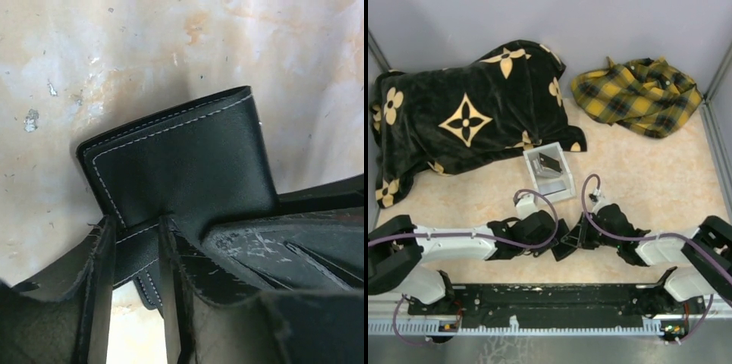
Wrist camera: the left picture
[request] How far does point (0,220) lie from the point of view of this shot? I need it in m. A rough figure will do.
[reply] It's about 0.13 m away.
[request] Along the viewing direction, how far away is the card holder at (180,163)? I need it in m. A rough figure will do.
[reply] 0.14 m, roughly.
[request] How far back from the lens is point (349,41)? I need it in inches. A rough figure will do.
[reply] About 8 in.
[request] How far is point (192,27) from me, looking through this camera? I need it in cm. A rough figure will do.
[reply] About 15 cm.
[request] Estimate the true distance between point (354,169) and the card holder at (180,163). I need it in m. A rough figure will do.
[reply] Estimated: 0.17 m.
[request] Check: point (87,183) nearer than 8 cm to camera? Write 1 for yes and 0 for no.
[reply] 0
